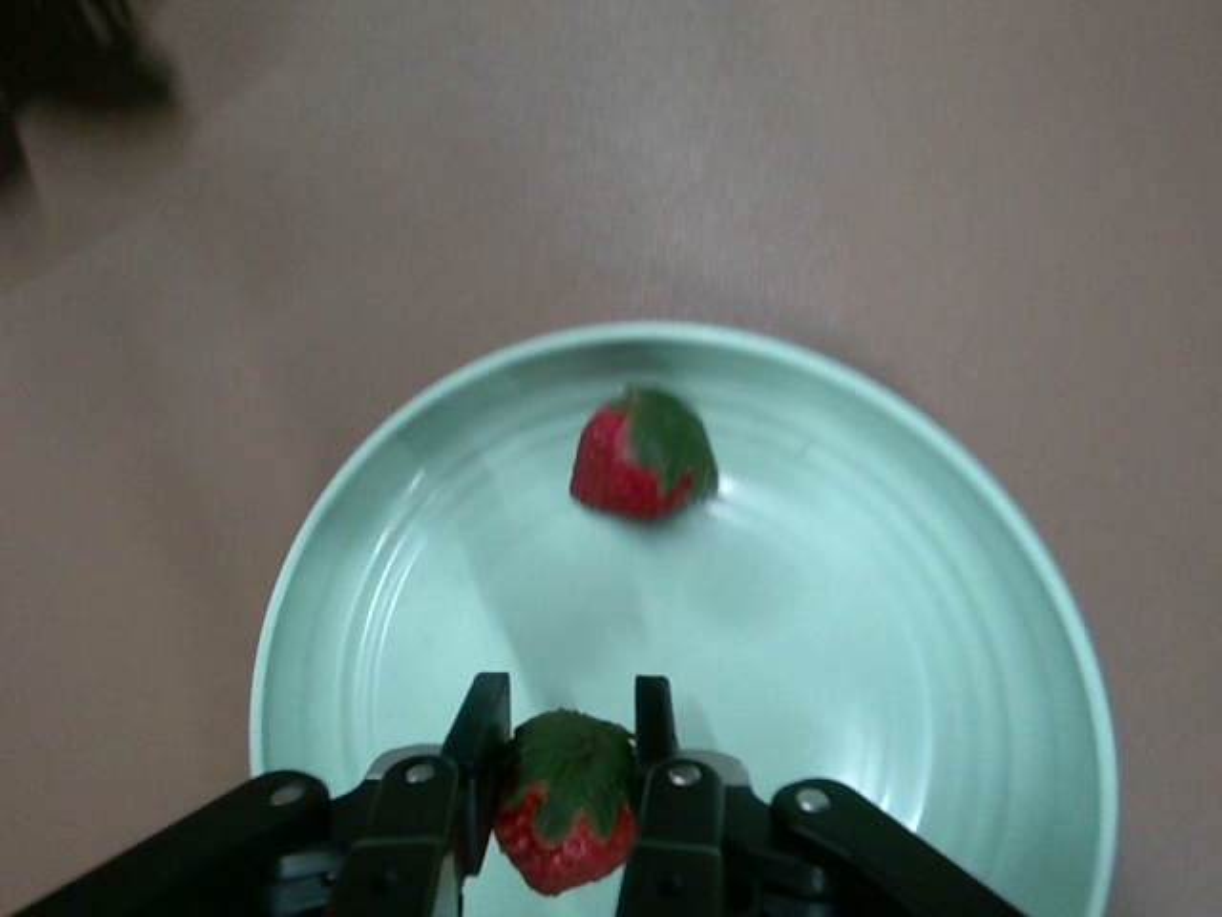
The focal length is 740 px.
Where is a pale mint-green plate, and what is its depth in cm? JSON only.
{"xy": [860, 619], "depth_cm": 18.2}
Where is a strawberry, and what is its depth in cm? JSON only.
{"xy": [642, 467], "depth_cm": 16.9}
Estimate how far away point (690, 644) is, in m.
0.190
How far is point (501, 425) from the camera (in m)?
0.190
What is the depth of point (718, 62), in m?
0.195
